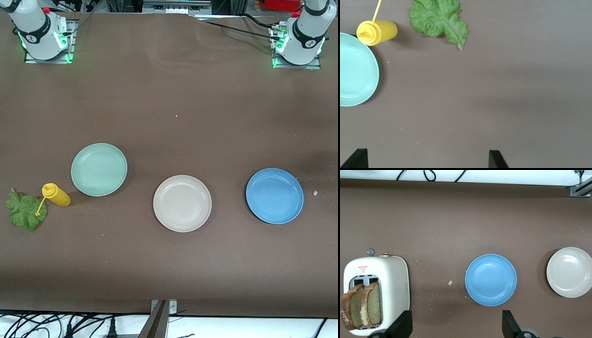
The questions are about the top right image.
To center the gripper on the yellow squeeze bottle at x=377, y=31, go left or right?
left

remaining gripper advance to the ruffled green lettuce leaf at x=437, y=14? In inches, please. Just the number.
14.6

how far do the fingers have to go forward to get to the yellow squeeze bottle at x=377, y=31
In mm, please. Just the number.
249

